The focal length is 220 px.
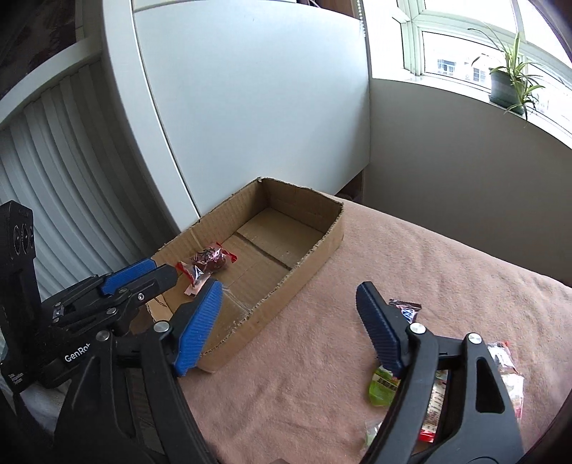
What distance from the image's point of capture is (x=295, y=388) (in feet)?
0.587

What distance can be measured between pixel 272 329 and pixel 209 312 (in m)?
0.160

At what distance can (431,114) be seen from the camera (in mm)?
476

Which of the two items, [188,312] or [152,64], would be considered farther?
[152,64]

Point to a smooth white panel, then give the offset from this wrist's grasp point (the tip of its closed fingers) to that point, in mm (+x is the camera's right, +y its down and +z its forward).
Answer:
[250, 107], offset (-60, -228, 185)

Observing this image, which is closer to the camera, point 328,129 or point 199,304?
point 199,304

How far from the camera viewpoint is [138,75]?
6.51 inches

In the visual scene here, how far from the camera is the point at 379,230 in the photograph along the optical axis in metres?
0.315

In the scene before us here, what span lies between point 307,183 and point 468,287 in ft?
1.305

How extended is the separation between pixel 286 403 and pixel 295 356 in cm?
5.5

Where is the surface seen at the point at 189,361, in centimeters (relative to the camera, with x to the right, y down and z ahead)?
(-3.8, 5.2, 6.7)

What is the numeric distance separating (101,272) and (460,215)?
998 millimetres

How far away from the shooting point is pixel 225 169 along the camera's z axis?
33.0cm

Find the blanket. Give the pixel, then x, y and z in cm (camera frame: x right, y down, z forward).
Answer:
(447, 271), at (21.6, 6.1, 23.6)

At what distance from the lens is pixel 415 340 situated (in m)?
0.064

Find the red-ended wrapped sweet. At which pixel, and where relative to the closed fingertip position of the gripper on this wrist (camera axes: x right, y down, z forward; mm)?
[209, 258], offset (-109, 9, 161)

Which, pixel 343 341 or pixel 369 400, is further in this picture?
pixel 343 341

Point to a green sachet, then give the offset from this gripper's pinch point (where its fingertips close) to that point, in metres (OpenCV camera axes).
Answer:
[382, 387], offset (0.090, 0.117, 0.024)

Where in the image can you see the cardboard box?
(314,257)

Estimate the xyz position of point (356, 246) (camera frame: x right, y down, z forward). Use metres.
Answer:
(0.099, 0.029, 0.302)

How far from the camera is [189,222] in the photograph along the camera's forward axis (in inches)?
12.08

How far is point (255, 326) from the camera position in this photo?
0.211 meters

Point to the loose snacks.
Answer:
(439, 389)
